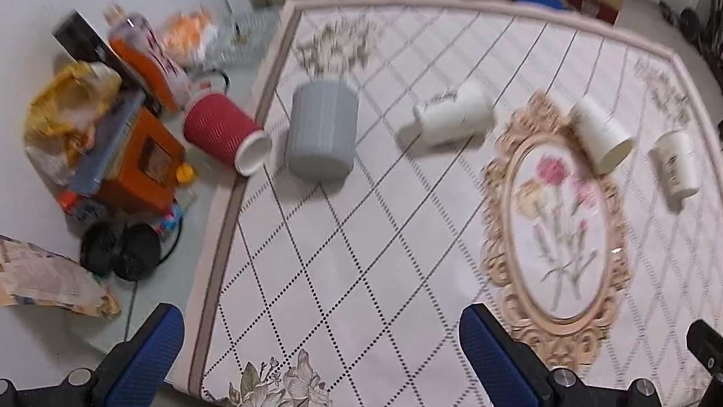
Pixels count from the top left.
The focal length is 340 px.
How far should the jaws open to grab the grey cup at [321, 141]?
A: 0.365 m
B: 0.217 m
C: 0.129 m
D: 0.077 m
Answer:
D
What is the maximum extent of the grey cup at [321, 141]?
A: 0.121 m
B: 0.077 m
C: 0.049 m
Answer:
A
How far away does the white paper cup at [458, 113] sit from the point where this was shot?
A: 0.207 m
B: 0.603 m
C: 1.031 m
D: 0.353 m
Answer:
D
What's the actual width across the red ribbed paper cup at [218, 126]?
A: 0.115 m
B: 0.072 m
Answer:
B
What is the true 3D distance from the white paper cup at [458, 113] to the grey cup at [321, 141]?
A: 0.329 m
B: 0.162 m
C: 0.113 m
D: 0.231 m
Answer:
B
Please report the distance between the lens and the red ribbed paper cup at [218, 126].
A: 0.055 m
B: 0.107 m
C: 0.208 m
D: 0.403 m
Answer:
D
